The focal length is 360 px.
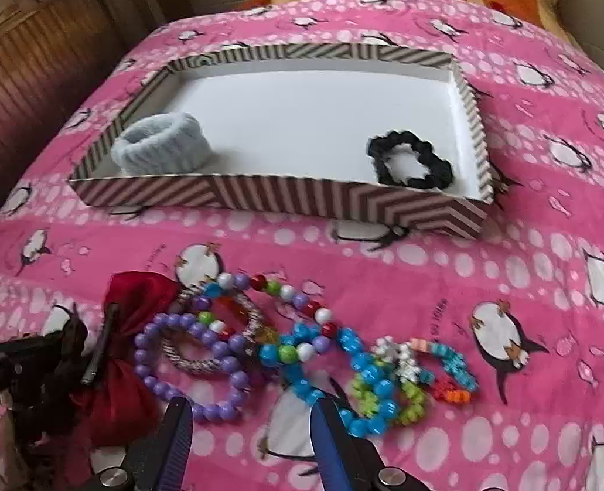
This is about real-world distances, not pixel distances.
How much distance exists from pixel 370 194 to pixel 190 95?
0.283m

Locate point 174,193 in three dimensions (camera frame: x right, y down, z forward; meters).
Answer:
(-0.093, -0.041, 0.257)

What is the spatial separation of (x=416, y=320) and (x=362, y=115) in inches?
7.96

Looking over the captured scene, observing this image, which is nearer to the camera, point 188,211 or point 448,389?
point 448,389

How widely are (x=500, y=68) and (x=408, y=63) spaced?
0.130m

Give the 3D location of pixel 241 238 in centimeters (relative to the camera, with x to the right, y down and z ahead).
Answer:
(-4.1, -0.5, 24.6)

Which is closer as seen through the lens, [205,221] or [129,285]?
[129,285]

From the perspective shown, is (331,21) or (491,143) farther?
(331,21)

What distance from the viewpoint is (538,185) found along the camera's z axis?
0.254 m

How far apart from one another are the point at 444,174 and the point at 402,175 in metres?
0.033

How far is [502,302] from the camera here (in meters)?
0.197

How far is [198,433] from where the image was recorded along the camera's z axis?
168 millimetres

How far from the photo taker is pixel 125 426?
16.3cm

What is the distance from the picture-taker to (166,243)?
0.253 meters

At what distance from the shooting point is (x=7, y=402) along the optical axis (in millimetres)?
153

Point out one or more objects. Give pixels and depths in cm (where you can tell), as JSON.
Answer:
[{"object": "striped tray", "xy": [276, 193], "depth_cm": 23.5}, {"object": "purple bead bracelet", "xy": [195, 363]}, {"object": "light blue scrunchie", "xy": [162, 144], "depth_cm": 25.9}, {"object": "black scrunchie", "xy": [408, 159], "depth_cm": 27.2}]

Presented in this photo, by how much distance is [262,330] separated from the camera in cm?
19.1

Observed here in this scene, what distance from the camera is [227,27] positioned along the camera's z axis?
0.498 meters
